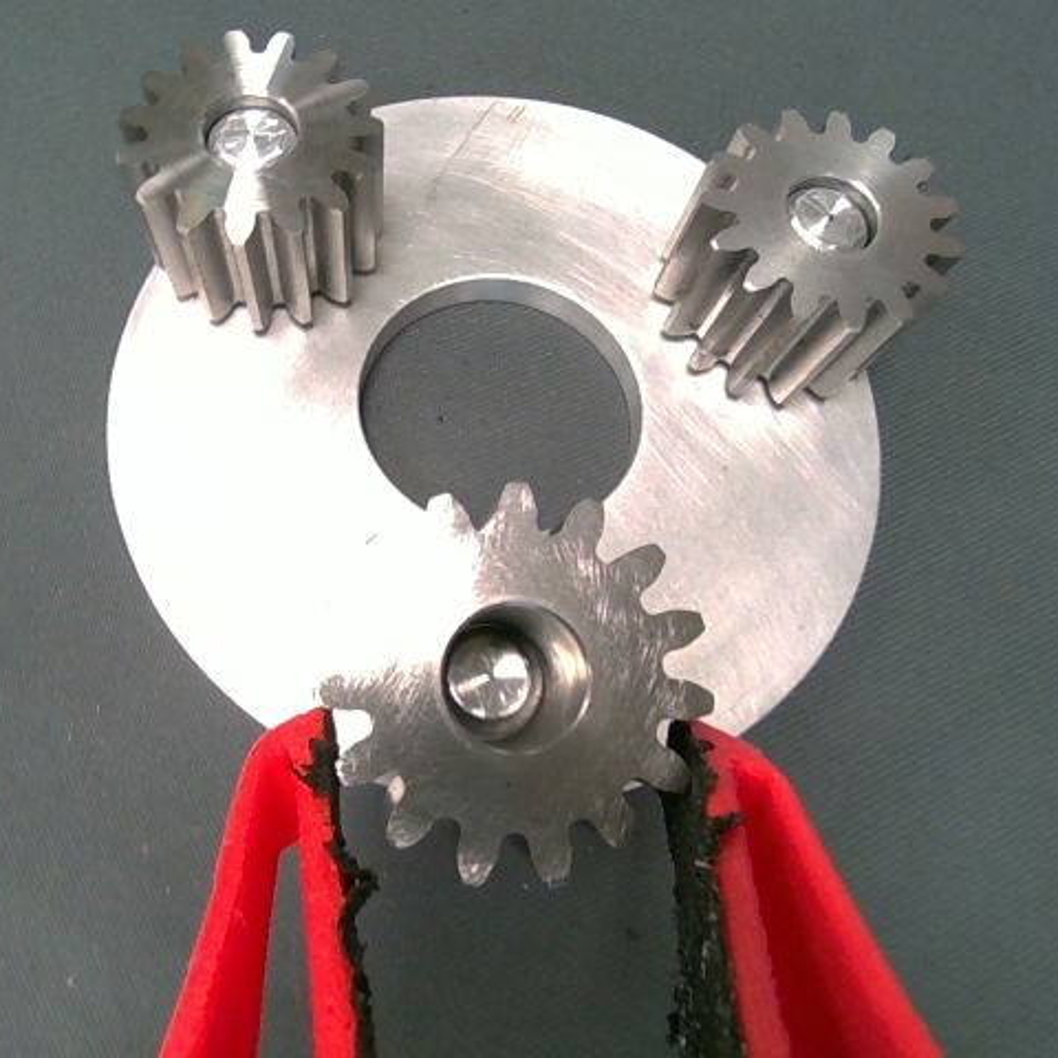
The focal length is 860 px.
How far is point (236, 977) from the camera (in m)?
0.068
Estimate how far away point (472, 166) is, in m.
0.161
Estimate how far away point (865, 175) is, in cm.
13.4
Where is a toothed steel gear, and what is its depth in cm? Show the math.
Position in the image: (252, 155)
Edge pixels: (148, 224), (382, 134)
Span in pixels = sqrt((382 - 148)^2 + (224 - 134)^2) = 251 px
Actual span ≈ 3.8 cm
Depth = focal length * actual span / span in pixels = 860 * 3.8 / 251 = 13.0 cm
